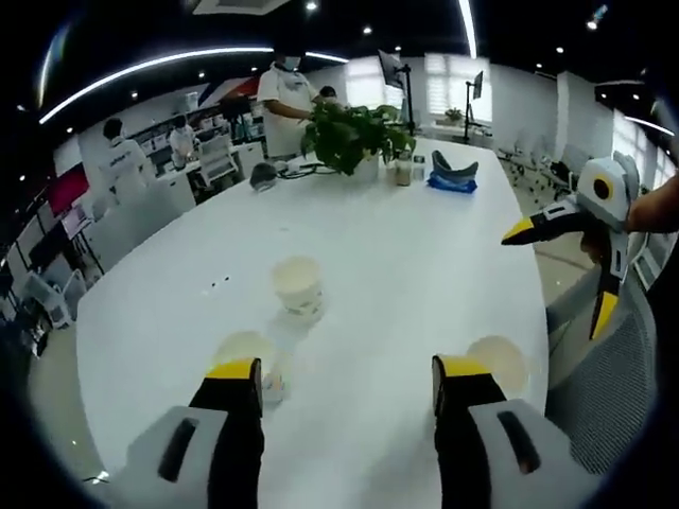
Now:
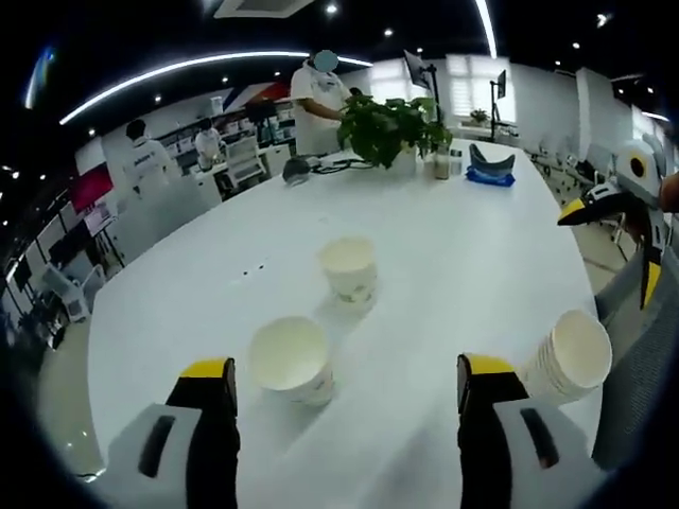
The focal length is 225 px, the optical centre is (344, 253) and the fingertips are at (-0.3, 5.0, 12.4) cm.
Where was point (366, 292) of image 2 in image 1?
[312, 306]
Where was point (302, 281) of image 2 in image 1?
[261, 293]
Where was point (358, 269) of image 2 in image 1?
[301, 290]
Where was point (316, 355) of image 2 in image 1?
[266, 364]
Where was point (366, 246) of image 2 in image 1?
[313, 266]
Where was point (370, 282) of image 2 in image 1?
[316, 298]
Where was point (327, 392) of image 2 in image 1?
[277, 393]
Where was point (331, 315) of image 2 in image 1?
[283, 326]
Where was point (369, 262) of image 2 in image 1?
[312, 282]
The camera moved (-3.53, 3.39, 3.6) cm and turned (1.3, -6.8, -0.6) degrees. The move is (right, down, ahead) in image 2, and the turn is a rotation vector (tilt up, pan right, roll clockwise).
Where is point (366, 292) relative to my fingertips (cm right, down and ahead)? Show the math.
Same point in image 1: (312, 306)
Lens distortion: small
Corrected for the turn = (312, 306) rotated by (-1.3, 6.8, 0.6) degrees = (338, 311)
Disparity in x = 338 - 366 = -28 px
Pixels from centre = 338 - 344 = -6 px
Depth = (focal length × move right - pixels from centre × move ahead) / disparity = (225 × (-3.53) - (-6) × 3.6) / (-28) = (-794.25 - (-21.6)) / (-28) = -772.65 / (-28) = 27.6 cm
Right of the camera = (x - centre x) × depth / focal length = (366 - 344) × 27.6 / 225 = 2.7 cm
Down from the camera = (y - centre y) × depth / focal length = (292 - 253) × 27.6 / 225 = 4.8 cm
Offset = (right, down, depth) - fingertips = (2.7, 4.8, 27.6) - (-0.3, 5.0, 12.4) = (3.0, -0.2, 15.2) cm
Would closing now pinch that exact spot? no
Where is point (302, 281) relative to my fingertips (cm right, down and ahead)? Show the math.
Same point in image 1: (261, 293)
Lens distortion: too large to triangulate
Depth by eye ≈ 36.3 cm
Right of the camera = (x - centre x) × depth / focal length = (302 - 344) × 36.3 / 225 = -6.8 cm
Down from the camera = (y - centre y) × depth / focal length = (281 - 253) × 36.3 / 225 = 4.5 cm
Offset = (right, down, depth) - fingertips = (-6.8, 4.5, 36.3) - (-0.3, 5.0, 12.4) = (-6.5, -0.5, 23.9) cm
Would closing now pinch that exact spot? no
